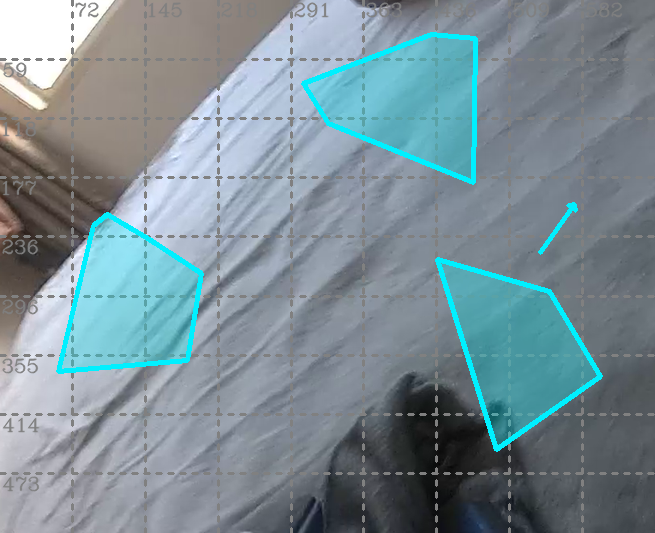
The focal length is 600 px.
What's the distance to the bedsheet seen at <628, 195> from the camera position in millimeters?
202 mm or so.
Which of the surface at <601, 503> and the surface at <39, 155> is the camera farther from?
My answer is the surface at <39, 155>.
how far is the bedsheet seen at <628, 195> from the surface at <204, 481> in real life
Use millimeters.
Somewhere around 259 mm.
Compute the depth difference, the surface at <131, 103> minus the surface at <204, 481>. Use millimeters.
I'd say 2090 mm.
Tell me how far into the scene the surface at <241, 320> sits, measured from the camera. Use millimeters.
I'd estimate 409 mm.
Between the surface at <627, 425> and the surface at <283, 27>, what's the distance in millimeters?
Just about 1211 mm.
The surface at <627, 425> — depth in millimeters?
Close to 146 mm.
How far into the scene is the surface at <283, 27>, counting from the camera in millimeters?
I'd estimate 1209 mm.
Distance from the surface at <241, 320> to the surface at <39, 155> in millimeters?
That's roughly 2380 mm.
